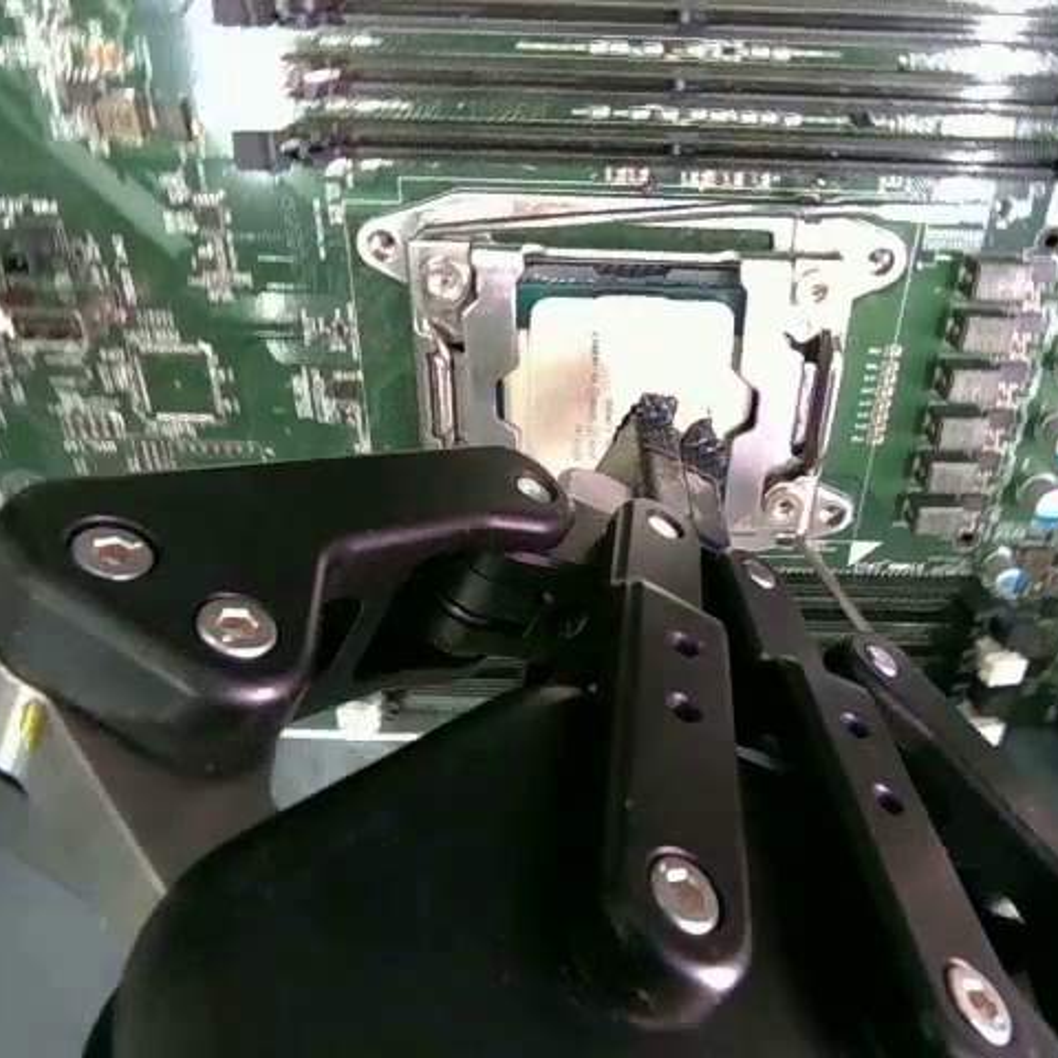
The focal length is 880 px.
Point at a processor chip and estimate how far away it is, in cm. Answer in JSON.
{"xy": [596, 353], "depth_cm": 16.7}
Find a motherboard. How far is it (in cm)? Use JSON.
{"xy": [957, 254], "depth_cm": 16.4}
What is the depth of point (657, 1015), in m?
0.06
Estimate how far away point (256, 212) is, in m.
0.16
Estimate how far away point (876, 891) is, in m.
0.07
